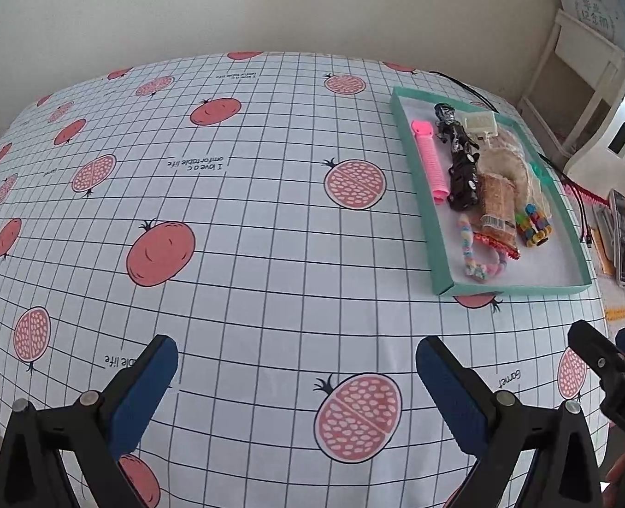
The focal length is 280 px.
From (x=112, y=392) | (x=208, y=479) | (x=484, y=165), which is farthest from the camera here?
(x=484, y=165)

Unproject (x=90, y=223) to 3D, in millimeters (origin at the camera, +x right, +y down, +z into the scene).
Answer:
(-238, -34, 235)

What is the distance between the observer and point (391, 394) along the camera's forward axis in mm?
185

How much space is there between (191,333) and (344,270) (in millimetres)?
131

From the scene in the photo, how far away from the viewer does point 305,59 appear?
16.35 inches

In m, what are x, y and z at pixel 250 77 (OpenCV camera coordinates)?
(-0.094, -0.280, 0.377)

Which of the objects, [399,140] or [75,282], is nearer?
[75,282]

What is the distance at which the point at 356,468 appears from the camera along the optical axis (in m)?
0.157

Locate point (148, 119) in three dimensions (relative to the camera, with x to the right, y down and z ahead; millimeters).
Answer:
(-230, -193, 321)

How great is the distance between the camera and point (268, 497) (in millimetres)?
143

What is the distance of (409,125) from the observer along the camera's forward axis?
28.7 cm

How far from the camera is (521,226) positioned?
0.249m

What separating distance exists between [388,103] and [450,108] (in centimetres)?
9.2

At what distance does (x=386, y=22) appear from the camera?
0.414 metres

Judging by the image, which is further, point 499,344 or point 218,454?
point 499,344

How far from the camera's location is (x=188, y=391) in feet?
0.574

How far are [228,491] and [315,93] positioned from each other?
45.4cm

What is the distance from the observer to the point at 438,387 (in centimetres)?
8.6

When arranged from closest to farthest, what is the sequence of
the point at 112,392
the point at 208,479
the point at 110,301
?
the point at 112,392 < the point at 208,479 < the point at 110,301

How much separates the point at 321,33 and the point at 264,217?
469 millimetres

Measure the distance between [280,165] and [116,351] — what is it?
23.6 centimetres

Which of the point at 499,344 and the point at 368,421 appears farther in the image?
the point at 499,344

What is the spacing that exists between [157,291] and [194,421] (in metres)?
0.110
